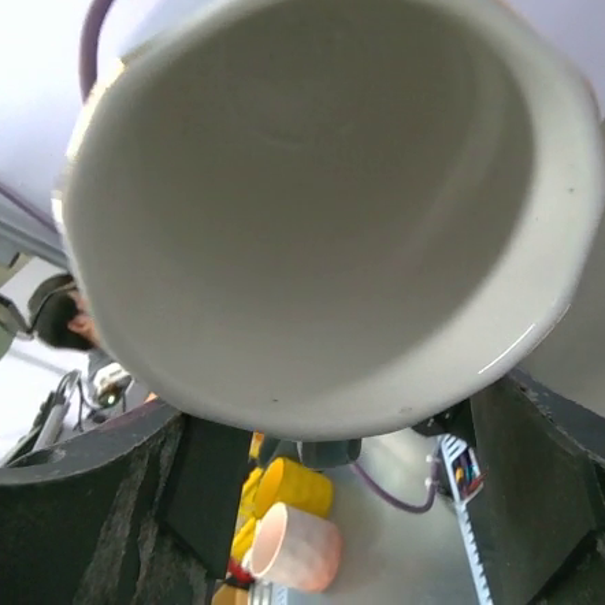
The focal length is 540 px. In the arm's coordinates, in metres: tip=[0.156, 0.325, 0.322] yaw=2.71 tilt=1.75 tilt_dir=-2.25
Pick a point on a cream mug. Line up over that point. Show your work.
Cream mug: pixel (329, 204)
Spot straight below the gripper: right of the picture
Gap right in the picture ≈ 0.035 m, ignoring height (the point only appears left of the landing spot because of the viewpoint)
Gap up in the picture ≈ -0.008 m
Picture right, in the arm's axes = (cos(yaw), sin(yaw)) = (cos(2.71), sin(2.71)) = (-0.908, 0.418)
Picture up, in the arm's axes = (-sin(yaw), cos(yaw)) = (-0.418, -0.908)
Move = gap right × picture right + gap up × picture up = 0.035 × (-0.908, 0.418) + (-0.008) × (-0.418, -0.908) = (-0.028, 0.022) m
New position = tip + move = (0.156, 0.325) + (-0.028, 0.022) = (0.128, 0.347) m
Distance to move = √((-0.028)² + 0.022²) = 0.036 m
Lined up before the move (within 0.02 m)? 0.036 ≥ 0.02, so no
